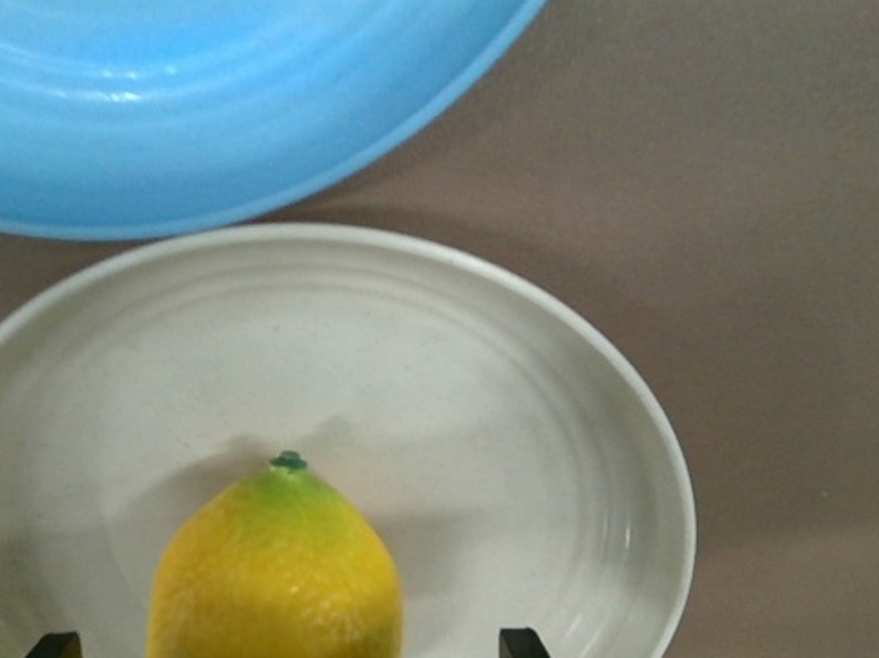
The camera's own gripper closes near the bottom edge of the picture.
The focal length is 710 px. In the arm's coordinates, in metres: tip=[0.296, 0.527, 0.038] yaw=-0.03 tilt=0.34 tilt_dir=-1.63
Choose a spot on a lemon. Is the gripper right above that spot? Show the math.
Lemon: pixel (278, 646)
Where the gripper would land: (293, 640)
Gap right in the image ≈ -0.001 m
Gap up in the image ≈ 0.014 m
Image right, in the arm's axes = (cos(yaw), sin(yaw)) = (cos(-0.03), sin(-0.03)) = (1.000, -0.030)
Image up, in the arm's axes = (-sin(yaw), cos(yaw)) = (0.030, 1.000)
Move = gap right × image right + gap up × image up = -0.001 × (1.000, -0.030) + 0.014 × (0.030, 1.000) = (-0.001, 0.014) m
Target = tip + move = (0.296, 0.527) + (-0.001, 0.014) = (0.295, 0.541) m
Distance to move = √((-0.001)² + 0.014²) = 0.014 m
Lined up (within 0.02 m)? 0.014 < 0.02, so yes
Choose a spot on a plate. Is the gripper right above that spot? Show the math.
Plate: pixel (500, 400)
Where the gripper would land: (293, 640)
Gap right in the image ≈ 0.050 m
Gap up in the image ≈ 0.050 m
Image right, in the arm's axes = (cos(yaw), sin(yaw)) = (cos(-0.03), sin(-0.03)) = (1.000, -0.030)
Image up, in the arm's axes = (-sin(yaw), cos(yaw)) = (0.030, 1.000)
Move = gap right × image right + gap up × image up = 0.050 × (1.000, -0.030) + 0.050 × (0.030, 1.000) = (0.052, 0.049) m
Target = tip + move = (0.296, 0.527) + (0.052, 0.049) = (0.348, 0.576) m
Distance to move = √(0.052² + 0.049²) = 0.071 m
Lined up (within 0.02 m)? 0.071 ≥ 0.02, so no
